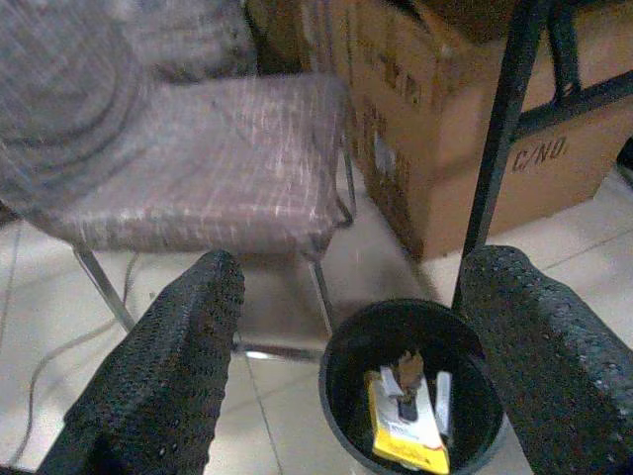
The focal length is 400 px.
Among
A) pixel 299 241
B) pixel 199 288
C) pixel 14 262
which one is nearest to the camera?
pixel 199 288

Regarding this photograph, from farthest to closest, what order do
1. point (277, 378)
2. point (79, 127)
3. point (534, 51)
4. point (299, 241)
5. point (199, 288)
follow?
point (277, 378) → point (79, 127) → point (299, 241) → point (534, 51) → point (199, 288)

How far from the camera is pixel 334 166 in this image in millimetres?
597

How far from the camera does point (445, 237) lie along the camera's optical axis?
0.87 metres

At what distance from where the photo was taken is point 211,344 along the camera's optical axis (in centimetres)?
8.0

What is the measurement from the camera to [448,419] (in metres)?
0.60

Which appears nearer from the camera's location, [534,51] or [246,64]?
[534,51]

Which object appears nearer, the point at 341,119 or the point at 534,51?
the point at 534,51

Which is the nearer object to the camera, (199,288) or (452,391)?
(199,288)

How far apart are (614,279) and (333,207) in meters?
0.68

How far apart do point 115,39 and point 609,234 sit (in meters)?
1.10

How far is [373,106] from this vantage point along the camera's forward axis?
0.85m

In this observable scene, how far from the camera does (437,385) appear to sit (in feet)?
2.03

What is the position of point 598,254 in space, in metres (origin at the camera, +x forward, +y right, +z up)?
(0.872, 0.617, -0.028)

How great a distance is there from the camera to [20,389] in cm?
82.8

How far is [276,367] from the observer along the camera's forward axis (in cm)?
80.6

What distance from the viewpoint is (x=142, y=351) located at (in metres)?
0.07

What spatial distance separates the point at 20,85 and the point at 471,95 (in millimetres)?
645

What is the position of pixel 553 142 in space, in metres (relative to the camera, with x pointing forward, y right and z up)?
(0.748, 0.444, 0.189)

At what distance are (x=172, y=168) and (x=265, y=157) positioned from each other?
0.465 ft

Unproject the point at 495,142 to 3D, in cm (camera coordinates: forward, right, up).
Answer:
(47.2, 21.0, 11.9)

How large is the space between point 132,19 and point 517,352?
122.6cm

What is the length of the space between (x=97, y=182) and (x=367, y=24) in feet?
1.80
